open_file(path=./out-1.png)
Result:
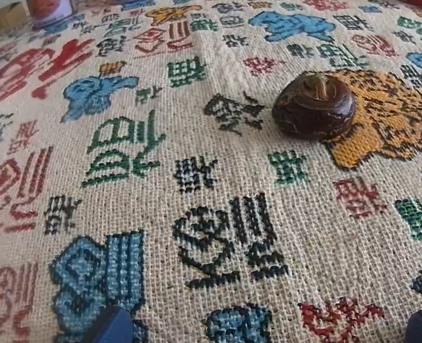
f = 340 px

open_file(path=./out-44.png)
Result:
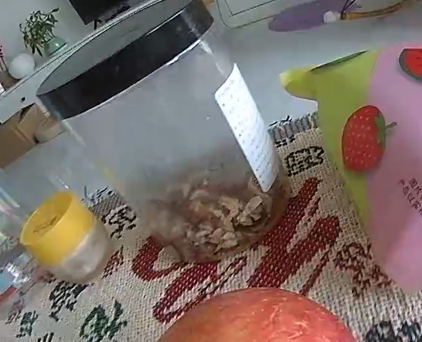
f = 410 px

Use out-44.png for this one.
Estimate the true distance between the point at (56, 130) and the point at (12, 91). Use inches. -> The distance of the point at (56, 130) from the point at (12, 91) is about 23.2 inches.
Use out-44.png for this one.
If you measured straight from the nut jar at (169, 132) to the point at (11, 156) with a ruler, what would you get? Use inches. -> The segment joining the nut jar at (169, 132) and the point at (11, 156) has a length of 108.0 inches.
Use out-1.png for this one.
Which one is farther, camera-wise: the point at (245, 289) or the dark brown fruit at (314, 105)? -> Between the point at (245, 289) and the dark brown fruit at (314, 105), the one lying at greater depth is the dark brown fruit at (314, 105).
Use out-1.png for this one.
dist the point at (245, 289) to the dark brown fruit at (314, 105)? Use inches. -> The distance separating the point at (245, 289) and the dark brown fruit at (314, 105) is roughly 3.5 inches.
